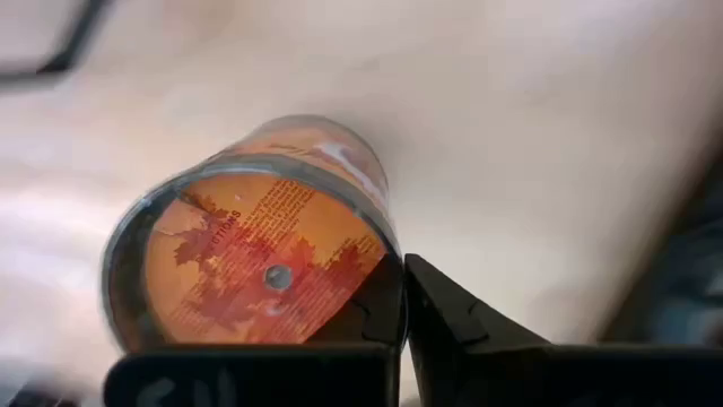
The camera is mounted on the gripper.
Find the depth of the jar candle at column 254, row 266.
The depth is 4.2 in.

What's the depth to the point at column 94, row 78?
It's roughly 7.9 in from the lens.

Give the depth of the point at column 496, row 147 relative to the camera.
It's roughly 7.1 in from the lens.

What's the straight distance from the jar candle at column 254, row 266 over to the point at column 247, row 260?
My estimate is 0.1 in.

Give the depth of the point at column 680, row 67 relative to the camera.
It's about 6.0 in away.

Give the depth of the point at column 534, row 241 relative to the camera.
Estimated at 7.9 in.

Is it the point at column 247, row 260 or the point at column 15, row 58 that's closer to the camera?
The point at column 247, row 260.

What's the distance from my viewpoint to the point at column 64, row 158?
Roughly 9.1 in from the viewpoint.

